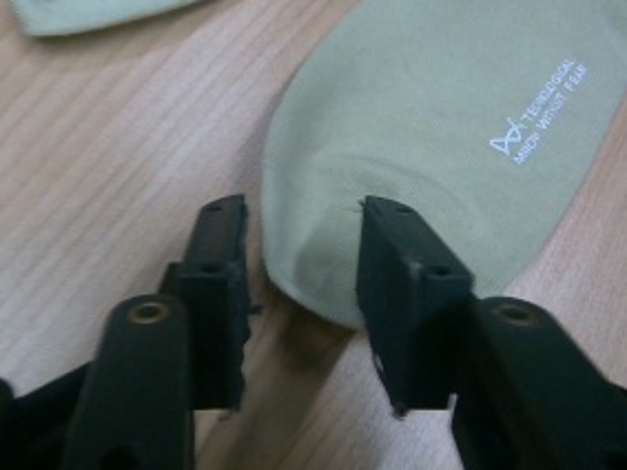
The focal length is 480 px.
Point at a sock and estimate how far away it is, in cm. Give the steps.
Position in the image: (457, 92)
Opposite edges: (354, 12), (580, 180)
Apparent size = sqrt((580 - 354)**2 + (180 - 12)**2) = 282 px
True size ~ 7.9 cm
Depth = focal length * true size / apparent size = 480 * 7.9 / 282 = 13.4 cm
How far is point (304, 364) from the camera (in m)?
0.110
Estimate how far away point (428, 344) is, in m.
0.074
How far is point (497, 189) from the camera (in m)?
0.124
